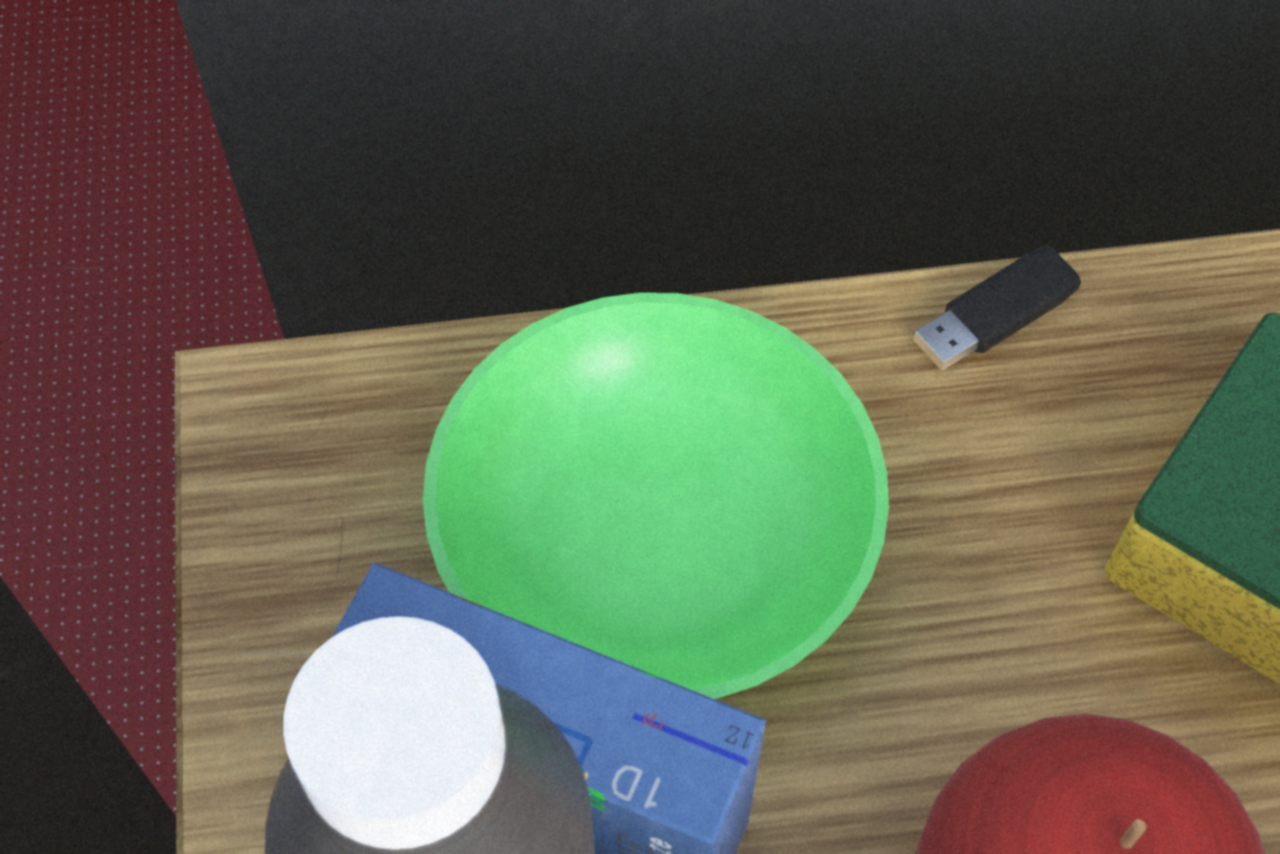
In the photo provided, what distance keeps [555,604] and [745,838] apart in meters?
0.072

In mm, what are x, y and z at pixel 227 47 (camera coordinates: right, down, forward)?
(-144, -133, 627)

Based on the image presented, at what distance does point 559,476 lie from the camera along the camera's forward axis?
1.485 feet

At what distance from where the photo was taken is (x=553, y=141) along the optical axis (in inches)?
27.36

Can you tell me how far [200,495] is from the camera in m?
0.455

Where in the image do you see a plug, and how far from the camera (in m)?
(999, 307), 0.473 m

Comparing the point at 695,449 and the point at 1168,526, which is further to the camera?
the point at 695,449

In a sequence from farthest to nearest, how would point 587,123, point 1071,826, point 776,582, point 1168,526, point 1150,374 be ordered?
point 587,123, point 1150,374, point 776,582, point 1168,526, point 1071,826

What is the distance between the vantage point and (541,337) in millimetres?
448

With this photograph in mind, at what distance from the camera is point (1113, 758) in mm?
355

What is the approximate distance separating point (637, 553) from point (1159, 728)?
0.430ft

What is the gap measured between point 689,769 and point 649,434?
0.128 meters

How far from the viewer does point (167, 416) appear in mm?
1458

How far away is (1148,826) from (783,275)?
476mm

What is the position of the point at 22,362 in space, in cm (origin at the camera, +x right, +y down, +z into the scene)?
(-51.2, -5.3, 148.4)

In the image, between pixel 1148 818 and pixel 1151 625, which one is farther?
pixel 1151 625

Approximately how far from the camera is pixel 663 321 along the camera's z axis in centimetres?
45.5

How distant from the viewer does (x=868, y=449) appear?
43.1 cm
